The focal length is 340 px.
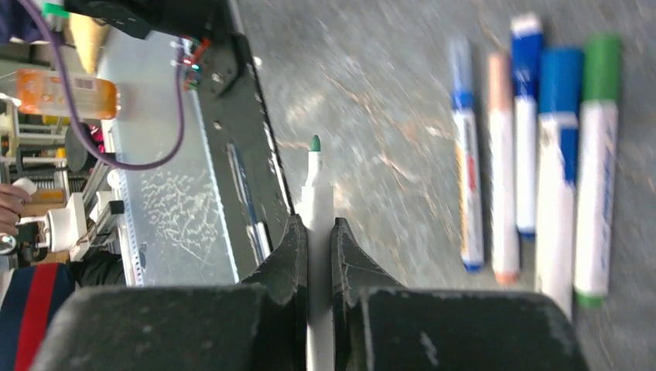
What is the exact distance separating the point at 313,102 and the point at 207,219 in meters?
0.229

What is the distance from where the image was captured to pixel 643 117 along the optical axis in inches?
5.70

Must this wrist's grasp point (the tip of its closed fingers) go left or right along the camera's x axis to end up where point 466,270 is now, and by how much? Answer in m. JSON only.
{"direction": "right", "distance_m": 0.086}

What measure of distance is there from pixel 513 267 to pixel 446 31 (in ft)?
0.470

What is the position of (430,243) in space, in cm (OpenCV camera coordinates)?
(6.8, 3.7, 21.8)

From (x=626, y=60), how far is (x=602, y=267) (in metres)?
0.094

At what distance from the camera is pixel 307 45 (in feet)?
0.946

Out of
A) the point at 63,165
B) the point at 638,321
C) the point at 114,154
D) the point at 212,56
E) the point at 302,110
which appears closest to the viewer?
the point at 638,321

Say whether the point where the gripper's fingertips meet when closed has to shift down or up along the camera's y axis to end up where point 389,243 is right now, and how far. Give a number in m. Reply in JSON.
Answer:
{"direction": "down", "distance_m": 0.024}

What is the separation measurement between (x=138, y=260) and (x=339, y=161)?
0.541 m

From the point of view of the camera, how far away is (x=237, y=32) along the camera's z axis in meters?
0.360

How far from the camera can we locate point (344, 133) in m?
0.264

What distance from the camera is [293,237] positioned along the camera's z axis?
4.40 inches

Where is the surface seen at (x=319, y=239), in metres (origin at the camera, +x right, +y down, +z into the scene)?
(-0.002, 0.018, 0.113)

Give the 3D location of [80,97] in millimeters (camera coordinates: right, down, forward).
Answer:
(-455, -166, 614)

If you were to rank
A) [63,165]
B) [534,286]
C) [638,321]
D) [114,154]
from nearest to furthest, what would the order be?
[638,321] → [534,286] → [114,154] → [63,165]

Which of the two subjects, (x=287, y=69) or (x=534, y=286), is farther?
(x=287, y=69)

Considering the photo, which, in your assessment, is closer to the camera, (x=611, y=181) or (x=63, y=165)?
(x=611, y=181)

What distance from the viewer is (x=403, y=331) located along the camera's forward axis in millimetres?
32

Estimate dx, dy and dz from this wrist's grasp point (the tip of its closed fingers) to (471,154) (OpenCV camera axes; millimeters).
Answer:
(83, -35, 37)

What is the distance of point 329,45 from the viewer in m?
0.270

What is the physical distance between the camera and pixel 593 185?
0.150 metres

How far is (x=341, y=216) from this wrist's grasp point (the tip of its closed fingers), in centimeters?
12.3

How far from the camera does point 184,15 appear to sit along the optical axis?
1.147 feet

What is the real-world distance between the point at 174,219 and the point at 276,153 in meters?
0.262

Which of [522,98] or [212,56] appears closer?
[522,98]

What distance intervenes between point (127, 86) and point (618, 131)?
72.4 centimetres
